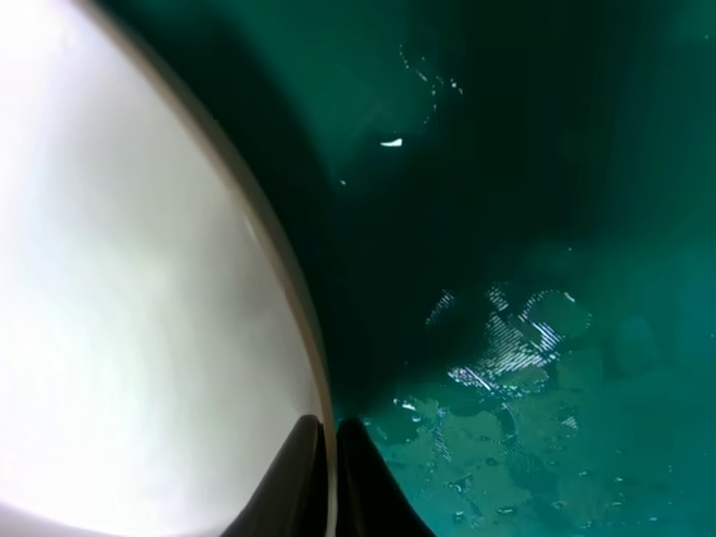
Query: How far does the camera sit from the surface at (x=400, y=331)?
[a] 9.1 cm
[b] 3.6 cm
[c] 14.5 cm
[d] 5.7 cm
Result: [a]
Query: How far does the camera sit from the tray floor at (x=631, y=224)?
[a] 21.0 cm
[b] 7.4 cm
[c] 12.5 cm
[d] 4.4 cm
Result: [b]
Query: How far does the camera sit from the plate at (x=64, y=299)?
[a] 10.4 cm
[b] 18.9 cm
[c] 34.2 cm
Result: [a]
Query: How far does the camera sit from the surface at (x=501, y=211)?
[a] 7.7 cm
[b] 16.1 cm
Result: [a]
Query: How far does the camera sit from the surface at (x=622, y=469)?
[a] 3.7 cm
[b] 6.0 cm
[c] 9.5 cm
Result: [c]
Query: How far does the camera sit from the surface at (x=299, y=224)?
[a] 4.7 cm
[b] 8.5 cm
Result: [b]
